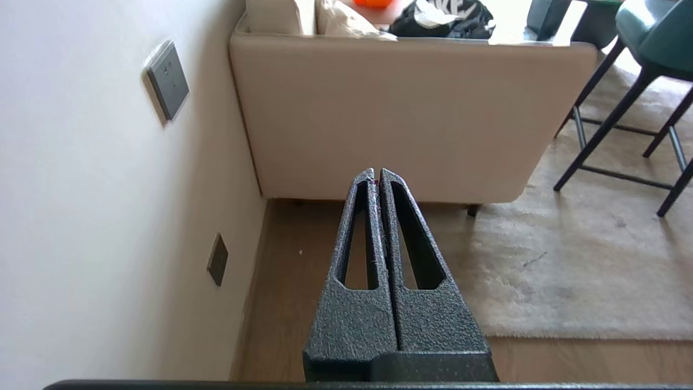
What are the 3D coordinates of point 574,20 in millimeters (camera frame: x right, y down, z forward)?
(1592, -1269, 2435)

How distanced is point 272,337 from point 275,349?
0.118 feet

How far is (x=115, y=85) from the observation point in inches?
15.41

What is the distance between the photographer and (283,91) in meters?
0.844

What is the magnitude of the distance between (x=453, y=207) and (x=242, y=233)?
78.2 cm

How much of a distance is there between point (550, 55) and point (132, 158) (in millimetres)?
840

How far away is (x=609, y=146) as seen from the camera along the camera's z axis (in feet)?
5.181

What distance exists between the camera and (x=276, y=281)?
1.116 m

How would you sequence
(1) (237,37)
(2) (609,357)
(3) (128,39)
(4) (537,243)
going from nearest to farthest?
(3) (128,39), (1) (237,37), (2) (609,357), (4) (537,243)

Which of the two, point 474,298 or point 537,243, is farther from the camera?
point 537,243

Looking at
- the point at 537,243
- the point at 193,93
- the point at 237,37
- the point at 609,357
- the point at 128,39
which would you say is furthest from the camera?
the point at 537,243

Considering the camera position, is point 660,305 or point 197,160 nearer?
point 197,160

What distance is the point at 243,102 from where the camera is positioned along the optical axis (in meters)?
0.863

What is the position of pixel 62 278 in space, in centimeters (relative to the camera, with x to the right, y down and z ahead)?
(-26.1, 7.0, 32.4)

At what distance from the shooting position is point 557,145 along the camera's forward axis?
1581 millimetres

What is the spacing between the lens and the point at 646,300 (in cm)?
109.8

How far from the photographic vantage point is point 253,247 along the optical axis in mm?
1059

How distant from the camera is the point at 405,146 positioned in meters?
0.970

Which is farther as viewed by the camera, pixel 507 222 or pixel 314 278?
pixel 507 222

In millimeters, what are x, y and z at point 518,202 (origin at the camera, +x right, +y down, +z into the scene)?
(661, 1, 1349)

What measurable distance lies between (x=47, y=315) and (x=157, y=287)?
18.8cm

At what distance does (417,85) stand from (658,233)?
44.51 inches

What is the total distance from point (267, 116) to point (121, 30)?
50.3cm
